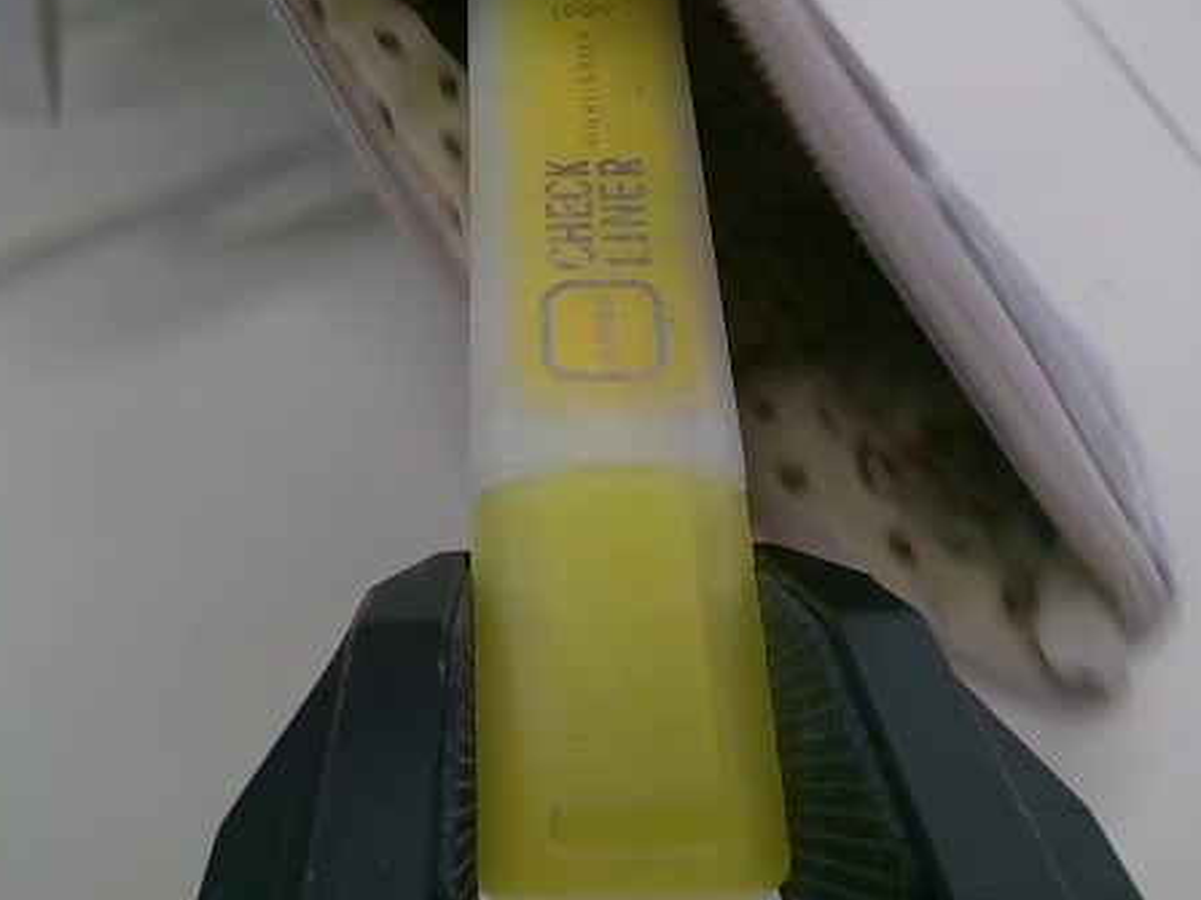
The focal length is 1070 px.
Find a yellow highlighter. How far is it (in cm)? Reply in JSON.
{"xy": [627, 775], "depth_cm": 8.1}
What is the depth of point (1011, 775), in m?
0.064
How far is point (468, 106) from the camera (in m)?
0.122
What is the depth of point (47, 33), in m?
0.186
